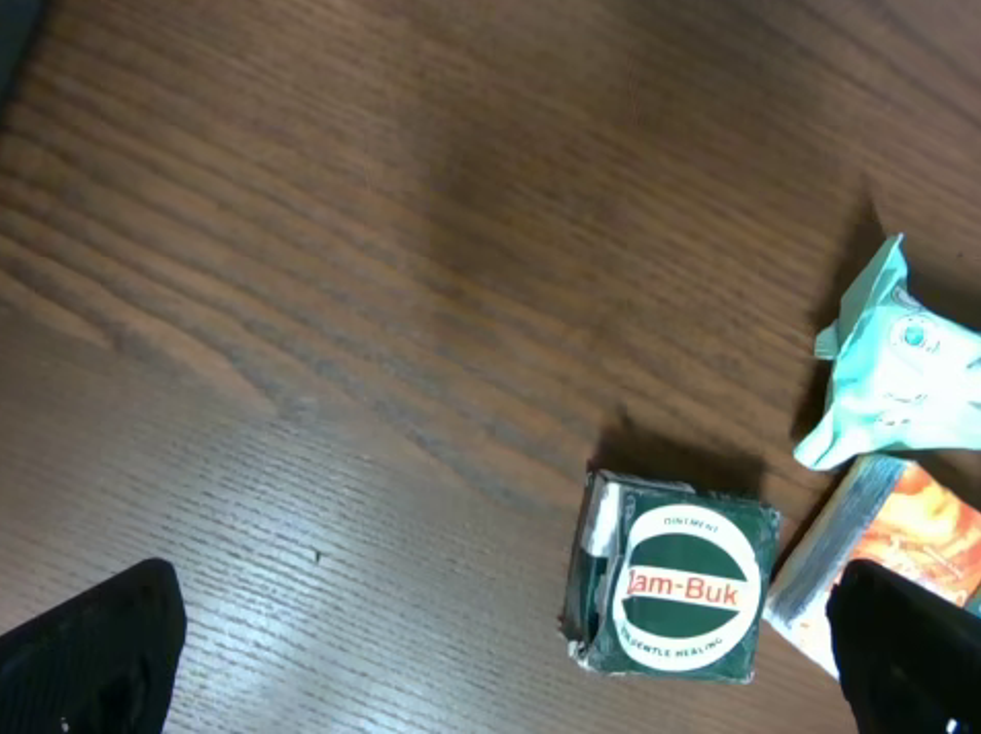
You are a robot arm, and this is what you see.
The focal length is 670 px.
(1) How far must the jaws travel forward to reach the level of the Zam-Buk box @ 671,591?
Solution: 3.6 in.
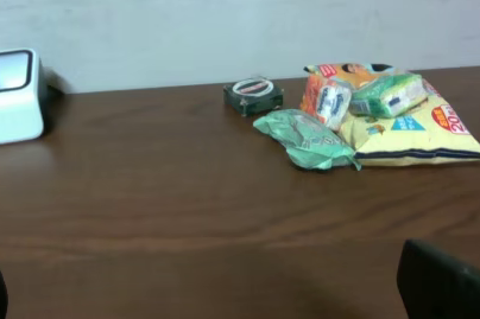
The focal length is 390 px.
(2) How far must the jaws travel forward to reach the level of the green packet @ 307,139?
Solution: 11.6 in.
